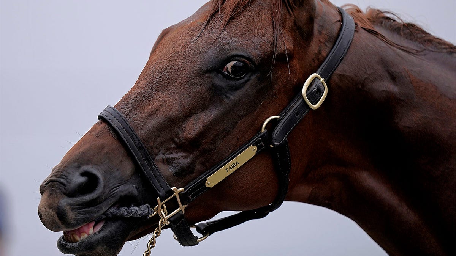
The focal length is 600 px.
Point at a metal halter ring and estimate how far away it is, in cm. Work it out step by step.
Position in the image: (197, 239)
Edges: (172, 235), (208, 236)
Span in the image = sqrt((208 - 172)^2 + (236 - 235)^2) = 36 px
Actual span ≈ 6.4 cm
Depth = focal length * actual span / span in the image = 600 * 6.4 / 36 = 106.7 cm
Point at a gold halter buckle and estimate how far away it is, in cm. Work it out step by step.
Position in the image: (307, 86)
Edges: (314, 109), (315, 73)
Span in the image = sqrt((315 - 314)^2 + (109 - 73)^2) = 36 px
Actual span ≈ 6.2 cm
Depth = focal length * actual span / span in the image = 600 * 6.2 / 36 = 103.3 cm
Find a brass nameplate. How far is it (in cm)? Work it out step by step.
Position in the image: (231, 167)
Edges: (205, 186), (256, 147)
Span in the image = sqrt((256 - 205)^2 + (186 - 147)^2) = 64 px
Actual span ≈ 10.7 cm
Depth = focal length * actual span / span in the image = 600 * 10.7 / 64 = 100.3 cm
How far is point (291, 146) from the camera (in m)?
1.040
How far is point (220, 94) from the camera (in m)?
0.991
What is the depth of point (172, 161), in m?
0.978
